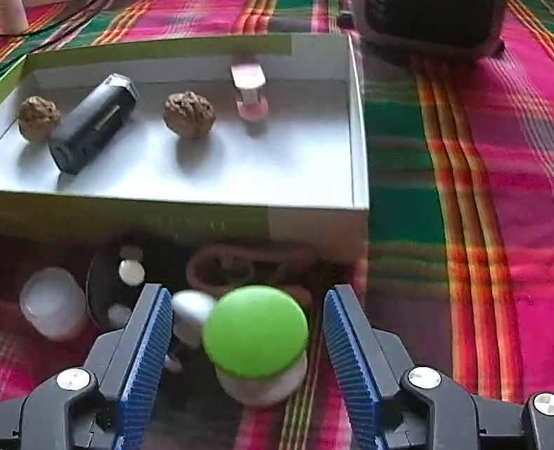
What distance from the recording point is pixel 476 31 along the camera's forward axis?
262 millimetres

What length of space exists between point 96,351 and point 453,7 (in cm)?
29.4

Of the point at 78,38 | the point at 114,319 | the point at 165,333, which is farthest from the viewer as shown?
the point at 78,38

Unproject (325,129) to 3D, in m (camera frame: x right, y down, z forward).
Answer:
(0.028, -0.054, 0.242)

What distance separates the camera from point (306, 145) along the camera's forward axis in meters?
0.23

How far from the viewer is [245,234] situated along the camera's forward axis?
0.17 m

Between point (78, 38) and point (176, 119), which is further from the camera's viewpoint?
point (78, 38)

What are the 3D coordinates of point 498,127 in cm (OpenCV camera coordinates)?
(14.1, -5.8, 24.3)

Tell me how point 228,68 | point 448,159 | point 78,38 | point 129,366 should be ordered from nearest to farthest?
point 129,366 < point 448,159 < point 228,68 < point 78,38

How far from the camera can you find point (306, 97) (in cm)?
26.3

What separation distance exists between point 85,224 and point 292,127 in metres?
0.13

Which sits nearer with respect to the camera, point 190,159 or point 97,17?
point 190,159

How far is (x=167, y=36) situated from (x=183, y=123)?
0.17m

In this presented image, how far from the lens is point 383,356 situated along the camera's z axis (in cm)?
8.9

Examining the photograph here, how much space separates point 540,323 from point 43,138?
29.2cm

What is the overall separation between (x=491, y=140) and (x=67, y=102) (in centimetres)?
28.9

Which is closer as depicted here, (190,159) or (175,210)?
(175,210)

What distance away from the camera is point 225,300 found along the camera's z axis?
14.3 centimetres

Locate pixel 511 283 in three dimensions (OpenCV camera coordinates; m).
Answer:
(0.105, 0.028, 0.172)

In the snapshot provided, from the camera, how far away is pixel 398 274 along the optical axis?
7.12 inches

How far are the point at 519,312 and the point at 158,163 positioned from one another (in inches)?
7.74

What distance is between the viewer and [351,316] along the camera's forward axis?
103mm

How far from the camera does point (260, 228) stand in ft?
0.55
